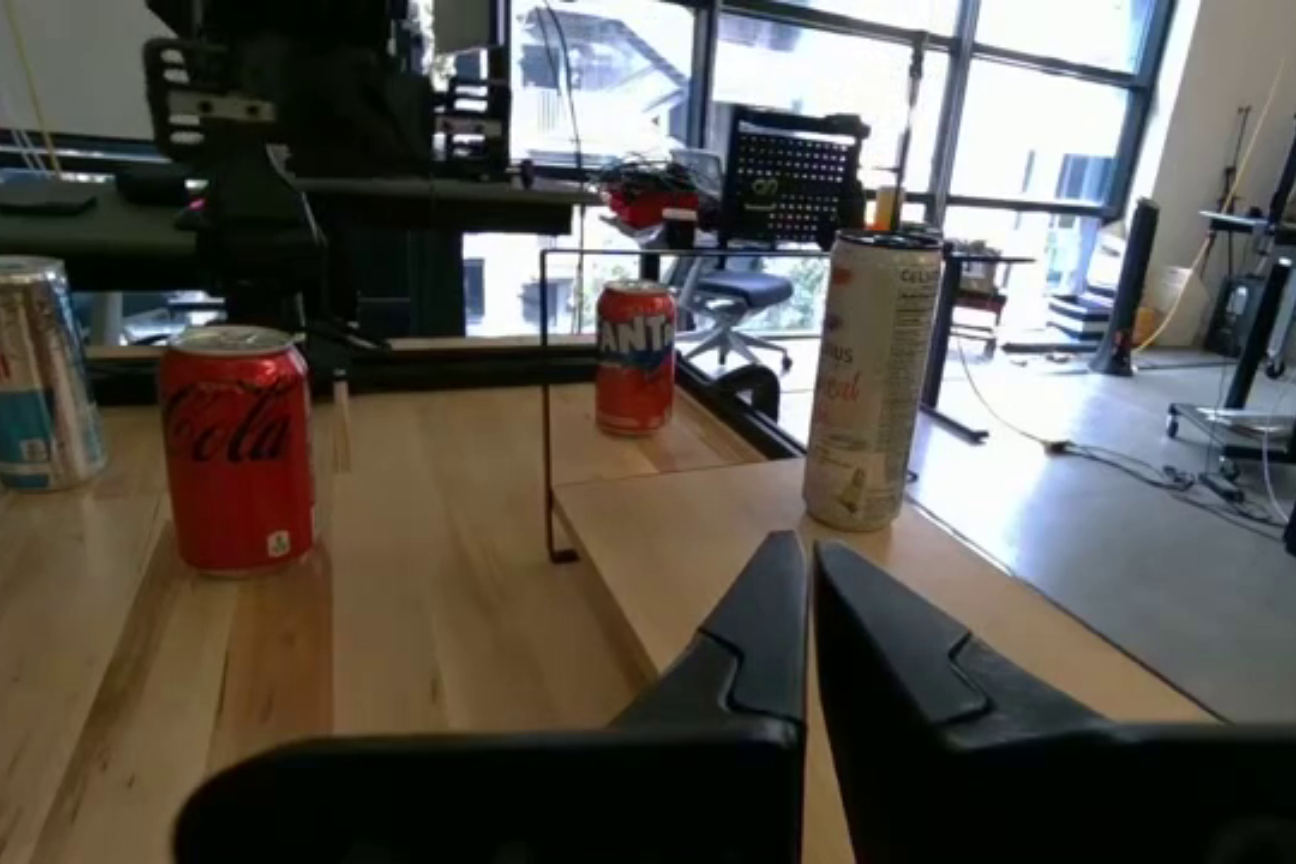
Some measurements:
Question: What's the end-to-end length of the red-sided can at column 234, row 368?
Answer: The actual length of the red-sided can at column 234, row 368 is close to 12.7 centimetres.

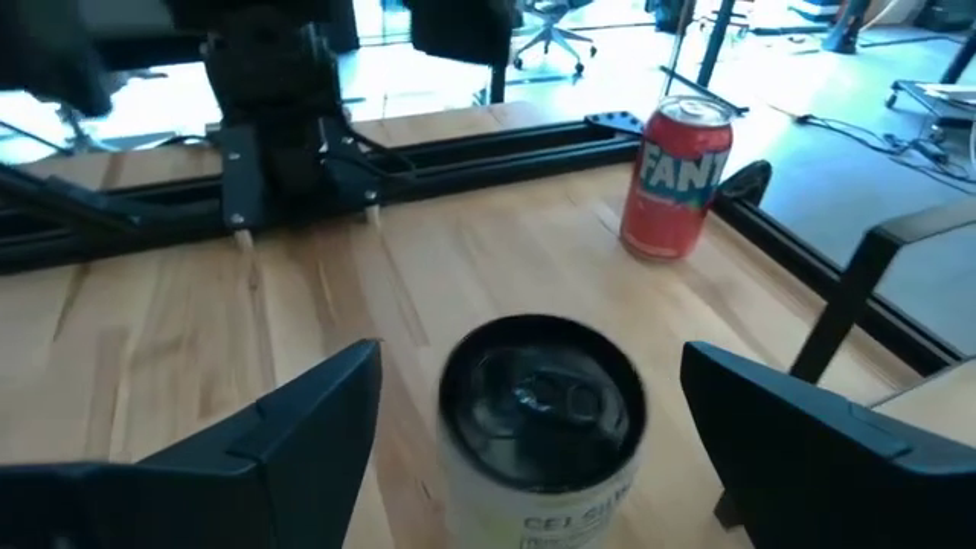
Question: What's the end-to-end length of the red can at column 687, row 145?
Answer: The actual length of the red can at column 687, row 145 is close to 12.7 centimetres.

